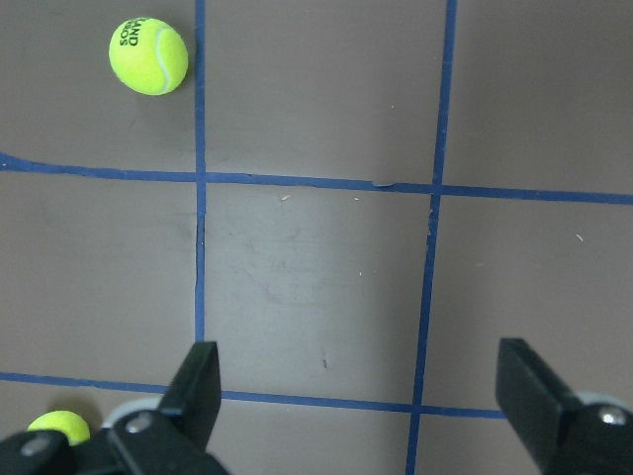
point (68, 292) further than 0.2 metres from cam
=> Yep.
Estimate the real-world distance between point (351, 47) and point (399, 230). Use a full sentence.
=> Going straight from point (351, 47) to point (399, 230) covers 0.183 metres.
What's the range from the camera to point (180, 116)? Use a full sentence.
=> Along the camera's viewing axis, point (180, 116) is 0.460 metres out.
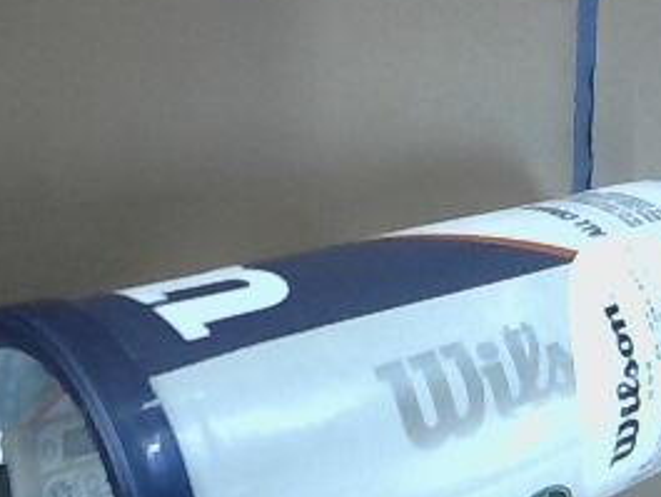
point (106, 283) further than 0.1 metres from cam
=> Yep.
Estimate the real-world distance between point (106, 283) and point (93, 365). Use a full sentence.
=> Going straight from point (106, 283) to point (93, 365) covers 0.064 metres.
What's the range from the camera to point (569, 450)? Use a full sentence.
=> Along the camera's viewing axis, point (569, 450) is 0.242 metres out.
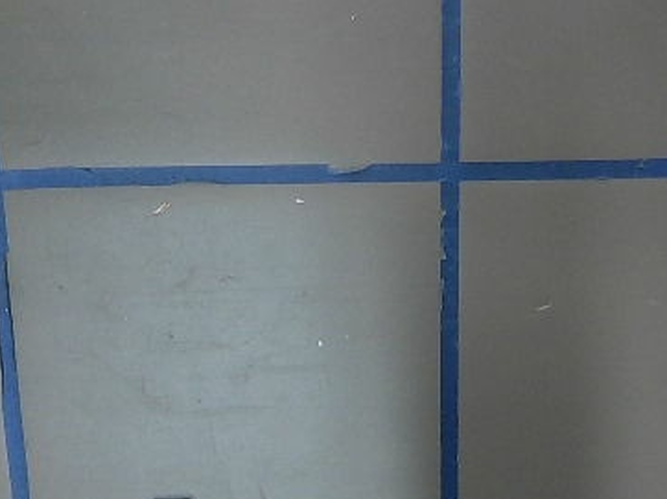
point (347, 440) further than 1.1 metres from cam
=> Nope.
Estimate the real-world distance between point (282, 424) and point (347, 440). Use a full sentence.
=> Going straight from point (282, 424) to point (347, 440) covers 0.037 metres.
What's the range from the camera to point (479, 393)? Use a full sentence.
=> Along the camera's viewing axis, point (479, 393) is 0.463 metres out.
